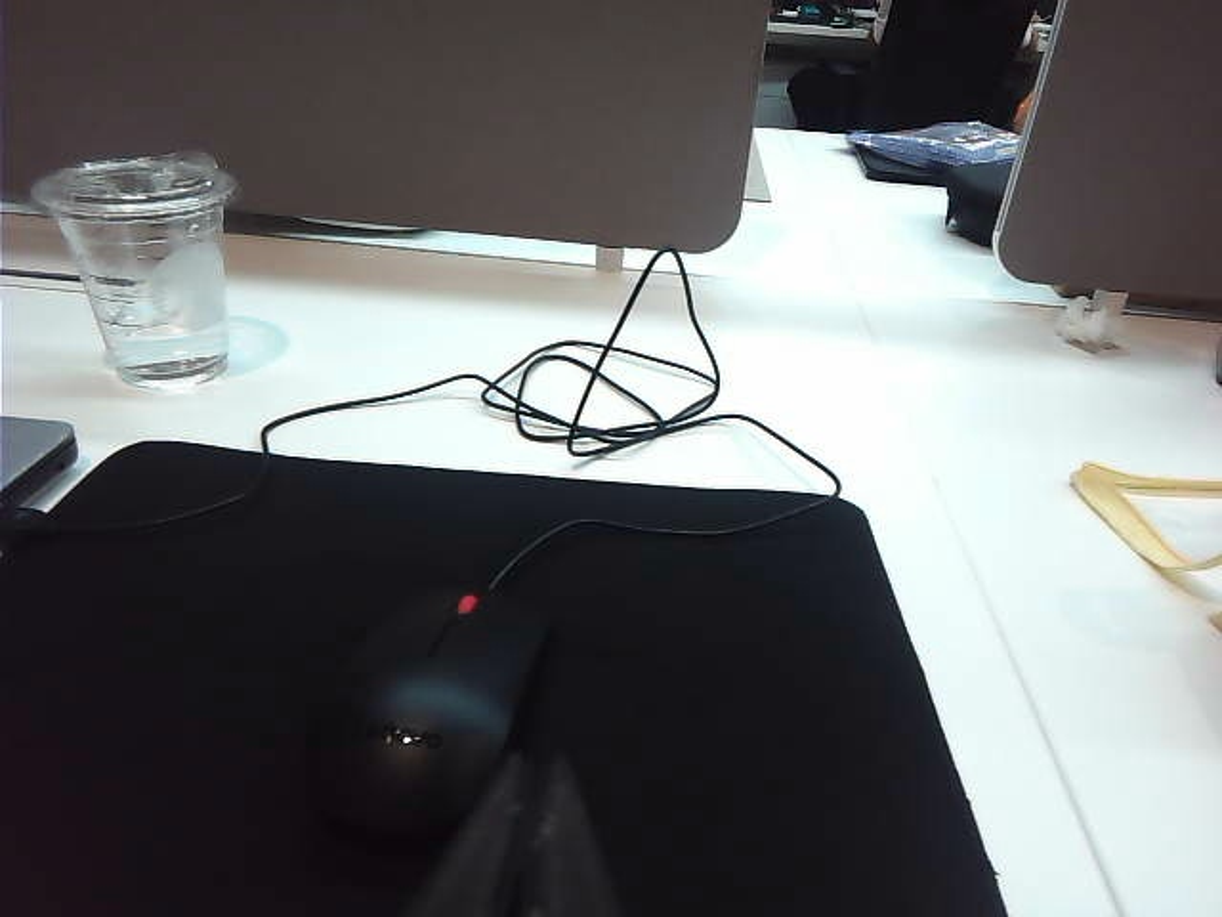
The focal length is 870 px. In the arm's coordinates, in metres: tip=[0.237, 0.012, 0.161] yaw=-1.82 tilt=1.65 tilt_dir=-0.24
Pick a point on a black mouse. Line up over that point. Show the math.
Black mouse: pixel (430, 707)
Spot straight below the gripper: below the picture
Offset right in the picture ≈ -0.043 m
Offset up in the picture ≈ 0.131 m
Picture right, in the arm's axes = (cos(yaw), sin(yaw)) = (cos(-1.82), sin(-1.82)) = (-0.247, -0.969)
Picture up, in the arm's axes = (-sin(yaw), cos(yaw)) = (0.969, -0.247)
Move = offset right × picture right + offset up × picture up = -0.043 × (-0.247, -0.969) + 0.131 × (0.969, -0.247) = (0.138, 0.009) m
Target = tip + move = (0.237, 0.012) + (0.138, 0.009) = (0.375, 0.021) m
Distance to move = √(0.138² + 0.009²) = 0.138 m
Lined up before the move (within 0.02 m)? 0.138 ≥ 0.02, so no
